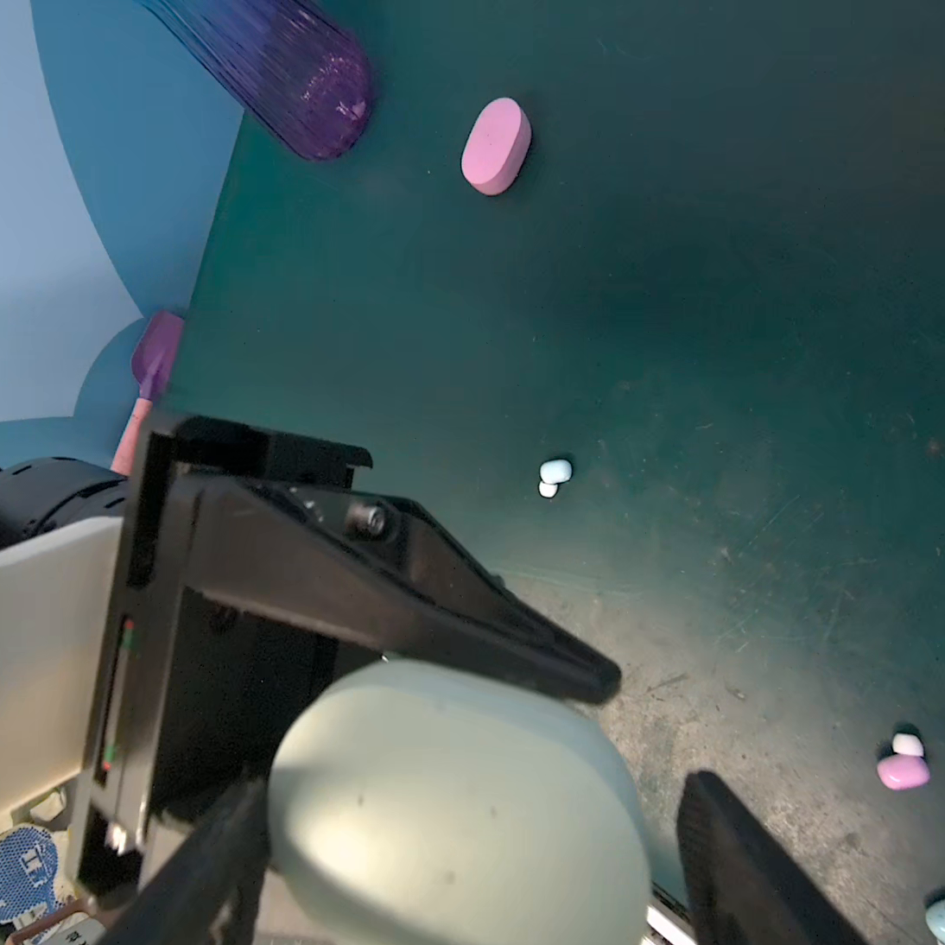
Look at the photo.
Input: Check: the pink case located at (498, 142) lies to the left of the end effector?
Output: no
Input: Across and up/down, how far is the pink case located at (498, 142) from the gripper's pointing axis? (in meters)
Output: right by 0.030 meters / up by 0.108 meters
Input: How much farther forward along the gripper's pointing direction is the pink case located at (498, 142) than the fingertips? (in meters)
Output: 0.418 meters
